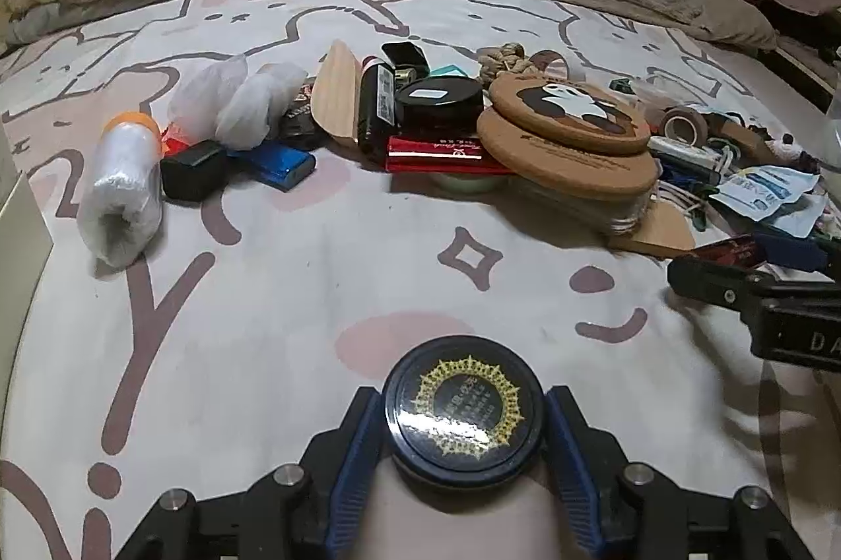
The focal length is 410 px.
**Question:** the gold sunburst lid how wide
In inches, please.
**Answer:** About 1.8 inches across.

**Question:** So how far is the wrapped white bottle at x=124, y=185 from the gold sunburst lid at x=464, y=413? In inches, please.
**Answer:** Around 6.4 inches.

